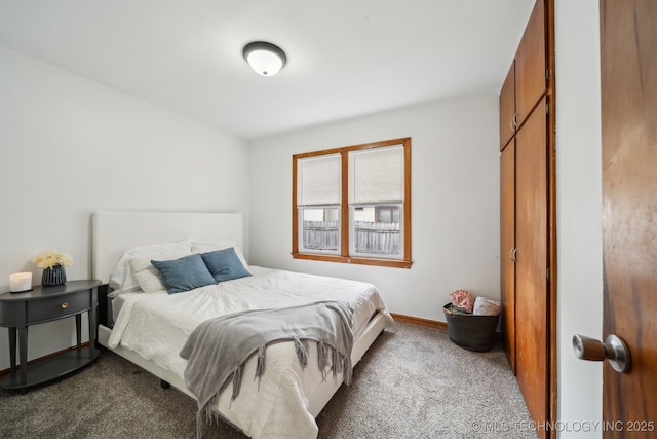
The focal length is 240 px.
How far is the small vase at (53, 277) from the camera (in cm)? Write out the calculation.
Opposite edges: (41, 276), (66, 276)
True span ≈ 20.3 cm
Apparent span = 66 − 41 = 25 px
Depth = focal length × true span ÷ apparent span = 240 × 20.3 ÷ 25 = 194.9 cm
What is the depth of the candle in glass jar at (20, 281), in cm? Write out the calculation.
Opposite edges: (9, 282), (32, 282)
True span ≈ 17.8 cm
Apparent span = 32 − 9 = 23 px
Depth = focal length × true span ÷ apparent span = 240 × 17.8 ÷ 23 = 185.7 cm
